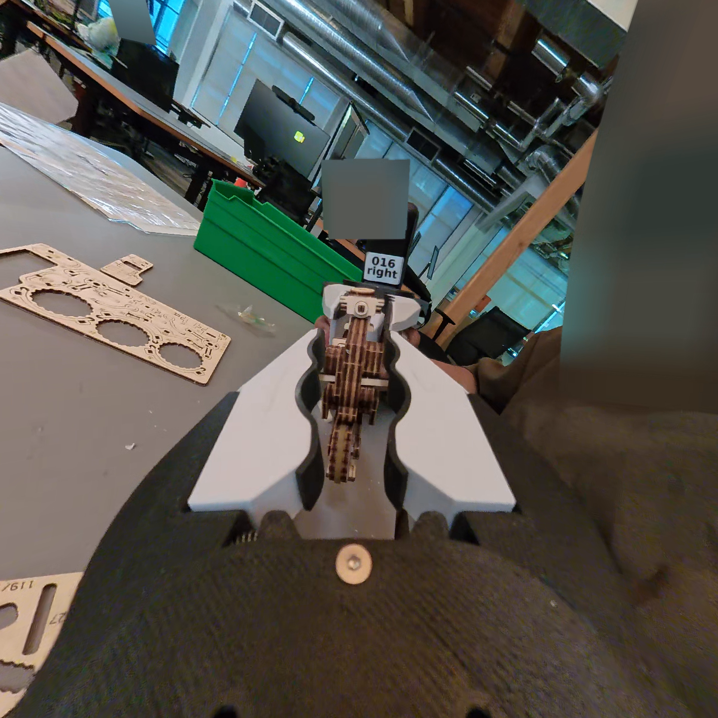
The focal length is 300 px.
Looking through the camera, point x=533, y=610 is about 0.045m away.
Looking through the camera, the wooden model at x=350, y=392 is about 0.135m away.
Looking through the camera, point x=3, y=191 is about 0.282m away.
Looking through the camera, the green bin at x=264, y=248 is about 0.456m away.
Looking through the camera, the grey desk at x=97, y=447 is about 0.159m away.
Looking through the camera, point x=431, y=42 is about 3.716m away.
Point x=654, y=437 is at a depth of 0.199m.
